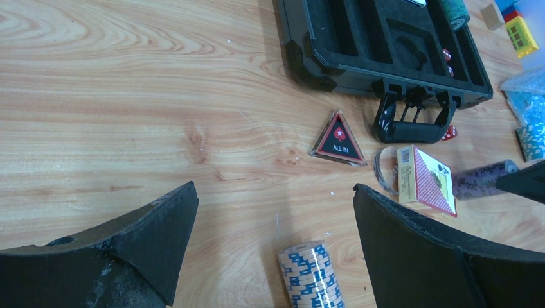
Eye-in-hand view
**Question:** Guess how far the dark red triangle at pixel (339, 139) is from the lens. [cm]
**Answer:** It's 29.5 cm away.

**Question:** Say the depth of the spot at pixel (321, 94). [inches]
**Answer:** Its depth is about 12.3 in.

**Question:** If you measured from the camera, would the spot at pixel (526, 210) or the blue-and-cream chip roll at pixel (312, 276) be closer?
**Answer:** The blue-and-cream chip roll at pixel (312, 276), it seems.

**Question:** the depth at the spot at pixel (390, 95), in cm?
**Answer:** Close to 30.2 cm.

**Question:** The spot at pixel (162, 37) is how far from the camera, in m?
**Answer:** Looks like 0.243 m.

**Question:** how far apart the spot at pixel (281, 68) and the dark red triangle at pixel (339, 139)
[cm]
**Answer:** Just about 9.8 cm.

